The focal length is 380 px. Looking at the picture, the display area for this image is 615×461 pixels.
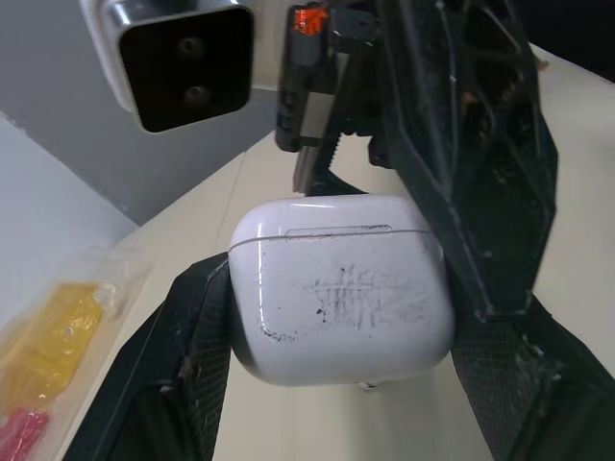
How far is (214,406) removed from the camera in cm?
7.2

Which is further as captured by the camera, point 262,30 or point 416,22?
point 262,30

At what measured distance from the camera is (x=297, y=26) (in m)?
0.095

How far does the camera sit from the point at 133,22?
9.2 cm

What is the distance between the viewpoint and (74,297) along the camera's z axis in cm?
50.3

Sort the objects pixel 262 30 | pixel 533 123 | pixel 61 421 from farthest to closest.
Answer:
pixel 61 421, pixel 262 30, pixel 533 123

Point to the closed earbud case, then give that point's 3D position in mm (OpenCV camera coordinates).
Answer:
[340, 288], at (7, 12, 77)

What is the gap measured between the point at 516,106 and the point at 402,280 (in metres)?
0.039

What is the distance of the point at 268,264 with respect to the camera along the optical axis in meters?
0.080

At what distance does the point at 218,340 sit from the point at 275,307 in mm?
13

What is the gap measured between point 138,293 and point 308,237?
0.472 metres

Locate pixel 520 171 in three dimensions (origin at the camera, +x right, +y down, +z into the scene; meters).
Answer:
(0.035, -0.010, 0.060)

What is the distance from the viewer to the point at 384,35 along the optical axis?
0.077m

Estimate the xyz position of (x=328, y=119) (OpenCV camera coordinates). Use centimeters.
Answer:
(0.6, -3.3, 11.1)

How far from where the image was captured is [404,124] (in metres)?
0.067

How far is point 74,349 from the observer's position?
1.483ft

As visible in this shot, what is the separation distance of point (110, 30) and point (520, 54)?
0.095 meters

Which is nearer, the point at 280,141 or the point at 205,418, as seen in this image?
the point at 205,418
